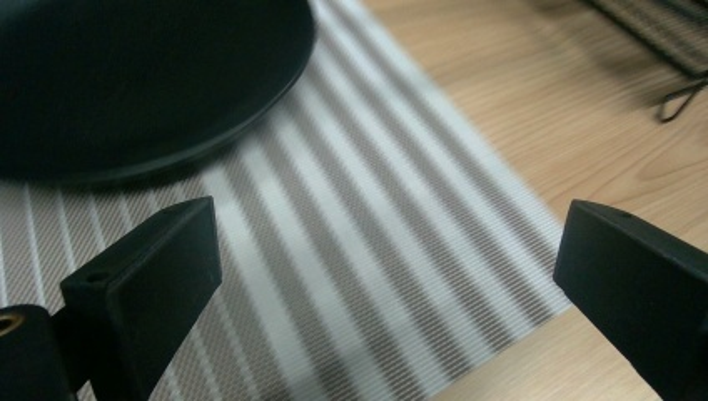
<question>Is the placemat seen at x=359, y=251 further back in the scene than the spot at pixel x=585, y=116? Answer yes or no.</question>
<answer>No</answer>
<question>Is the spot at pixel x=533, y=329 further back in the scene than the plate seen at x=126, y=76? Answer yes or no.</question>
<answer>No</answer>
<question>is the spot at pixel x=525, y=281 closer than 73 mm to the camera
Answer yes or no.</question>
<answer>No</answer>
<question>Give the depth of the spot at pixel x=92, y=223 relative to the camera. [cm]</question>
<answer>Looks like 16.7 cm.</answer>
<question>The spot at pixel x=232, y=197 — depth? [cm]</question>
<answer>About 17.9 cm from the camera.</answer>
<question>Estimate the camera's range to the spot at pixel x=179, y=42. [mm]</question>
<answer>Roughly 220 mm from the viewpoint.</answer>
